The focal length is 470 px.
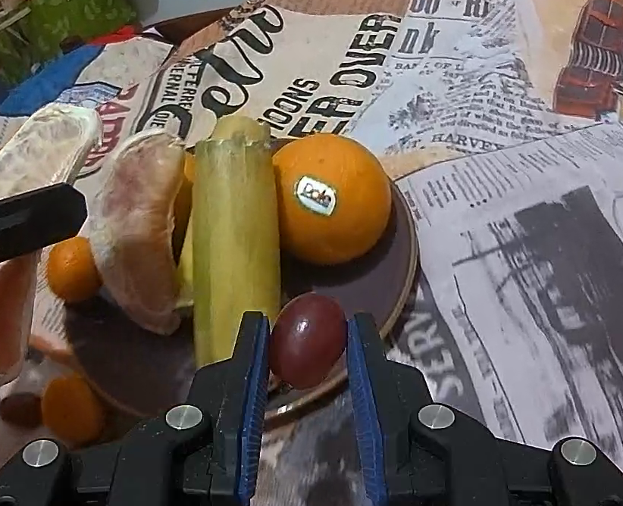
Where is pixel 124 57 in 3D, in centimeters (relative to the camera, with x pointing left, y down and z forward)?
(41.6, -42.9, 91.6)

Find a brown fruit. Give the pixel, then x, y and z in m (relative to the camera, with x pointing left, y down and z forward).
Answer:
(18, 408), at (0.153, 0.085, 0.202)

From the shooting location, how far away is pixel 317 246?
21.5 centimetres

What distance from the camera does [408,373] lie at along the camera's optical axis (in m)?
0.094

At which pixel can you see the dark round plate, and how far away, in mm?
[392,274], 219 mm

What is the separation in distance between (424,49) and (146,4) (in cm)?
158.6

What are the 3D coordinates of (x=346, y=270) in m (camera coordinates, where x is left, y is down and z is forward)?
(-0.018, 0.009, 0.236)

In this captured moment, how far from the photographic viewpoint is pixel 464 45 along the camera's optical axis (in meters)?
0.391

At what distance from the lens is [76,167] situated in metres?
0.153

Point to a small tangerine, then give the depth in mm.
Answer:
(73, 270), 222 mm

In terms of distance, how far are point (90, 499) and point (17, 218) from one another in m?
0.092

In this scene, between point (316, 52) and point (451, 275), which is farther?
point (316, 52)

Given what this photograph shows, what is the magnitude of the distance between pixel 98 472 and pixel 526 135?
0.300 meters

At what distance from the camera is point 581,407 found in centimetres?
16.4

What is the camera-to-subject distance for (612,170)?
0.239 m

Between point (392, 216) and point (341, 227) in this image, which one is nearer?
point (341, 227)

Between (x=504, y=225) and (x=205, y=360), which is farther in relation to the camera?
(x=504, y=225)

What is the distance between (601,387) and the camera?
168 millimetres

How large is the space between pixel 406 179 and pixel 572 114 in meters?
0.146

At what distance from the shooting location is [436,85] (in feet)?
1.173

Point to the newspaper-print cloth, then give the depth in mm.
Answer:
(581, 206), 230 mm

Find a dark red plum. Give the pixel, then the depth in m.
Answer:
(306,340), 0.120 m
